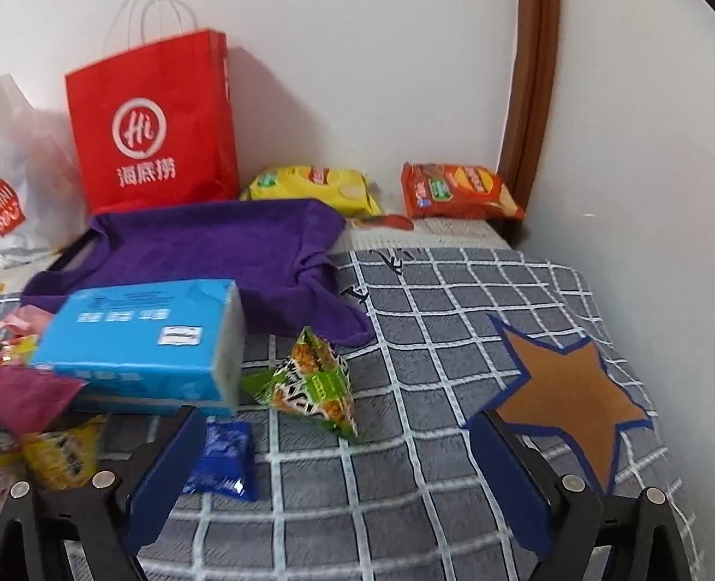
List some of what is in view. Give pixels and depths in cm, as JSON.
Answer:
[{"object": "tissue pack", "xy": [146, 344], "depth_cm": 17.0}, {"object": "green packet", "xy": [317, 382], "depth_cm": 18.1}, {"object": "small blue packet", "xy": [222, 461], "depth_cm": 15.8}]

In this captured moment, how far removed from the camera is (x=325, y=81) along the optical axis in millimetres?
441

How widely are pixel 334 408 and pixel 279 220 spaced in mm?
290

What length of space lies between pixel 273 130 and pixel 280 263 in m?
0.265

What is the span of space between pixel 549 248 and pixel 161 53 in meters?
0.631

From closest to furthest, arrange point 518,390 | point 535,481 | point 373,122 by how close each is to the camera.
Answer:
point 535,481
point 518,390
point 373,122

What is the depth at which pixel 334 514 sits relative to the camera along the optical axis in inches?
5.98

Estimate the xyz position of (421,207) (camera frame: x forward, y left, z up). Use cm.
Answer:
(47.3, -9.3, 12.1)

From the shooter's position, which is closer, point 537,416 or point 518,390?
point 537,416

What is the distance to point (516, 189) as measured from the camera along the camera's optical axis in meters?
0.546

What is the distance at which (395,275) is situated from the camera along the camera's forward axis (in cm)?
33.7

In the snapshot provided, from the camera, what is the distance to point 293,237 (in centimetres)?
39.2

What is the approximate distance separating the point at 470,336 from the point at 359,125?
0.384 metres

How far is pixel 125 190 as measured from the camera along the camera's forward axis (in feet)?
1.247

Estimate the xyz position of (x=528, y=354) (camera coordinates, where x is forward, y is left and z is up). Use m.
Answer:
(0.258, -0.146, -0.052)

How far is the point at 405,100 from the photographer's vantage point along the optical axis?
0.474 m

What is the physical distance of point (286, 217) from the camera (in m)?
0.410

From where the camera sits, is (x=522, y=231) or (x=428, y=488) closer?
(x=428, y=488)
